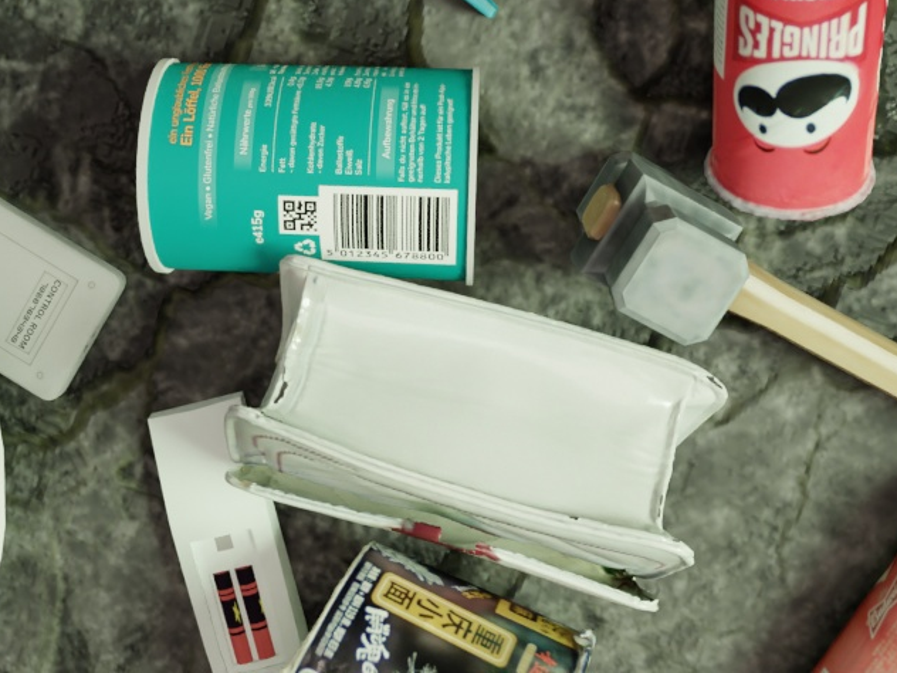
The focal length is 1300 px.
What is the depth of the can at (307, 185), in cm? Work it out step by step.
Edge pixels: (135, 167), (477, 178)
Real size ≈ 15.7 cm
Size in pixels = √((477 - 135)² + (178 - 167)²) = 342 px
Depth = focal length × real size / size in pixels = 1300 × 15.7 / 342 = 59.7 cm
